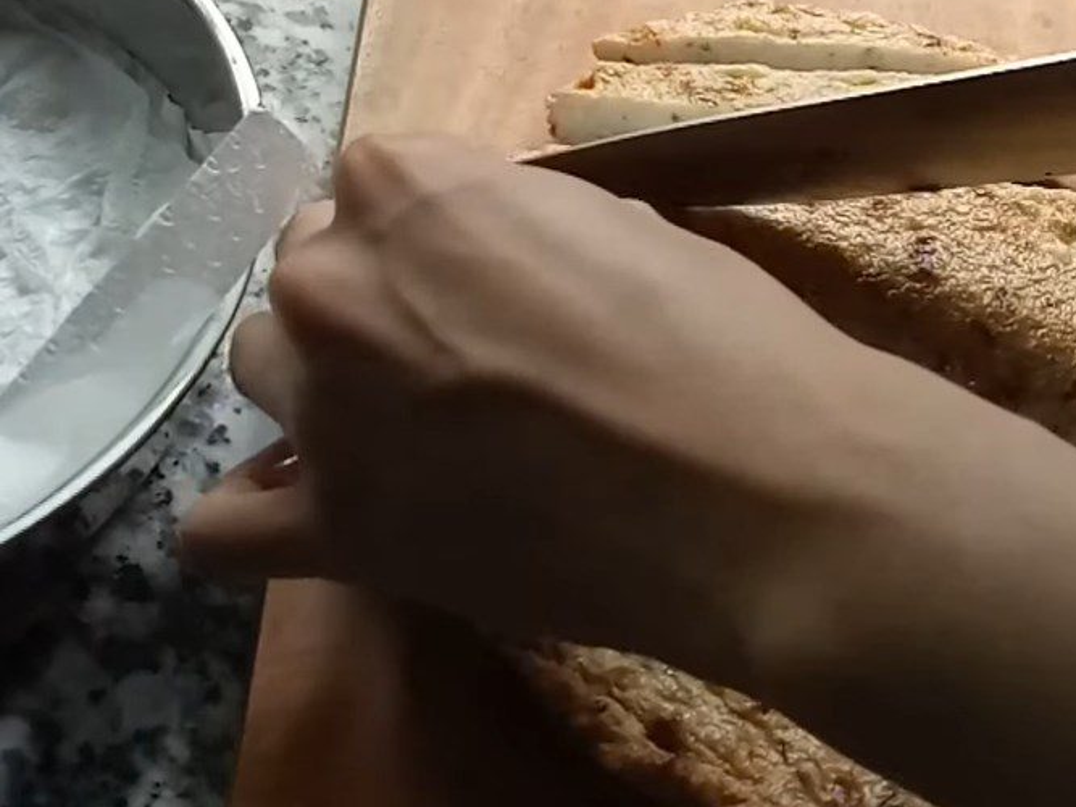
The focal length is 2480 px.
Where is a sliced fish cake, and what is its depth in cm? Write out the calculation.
Position in the image: (792, 39)
Endpoints: (602, 36), (996, 55)
Apparent size = √((996 − 602)² + (55 − 36)²) = 394 px
Actual size ≈ 10.5 cm
Depth = focal length × actual size ÷ apparent size = 2480 × 10.5 ÷ 394 = 66.1 cm
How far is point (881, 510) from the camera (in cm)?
44.6
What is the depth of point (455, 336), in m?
0.48
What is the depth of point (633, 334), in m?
0.47
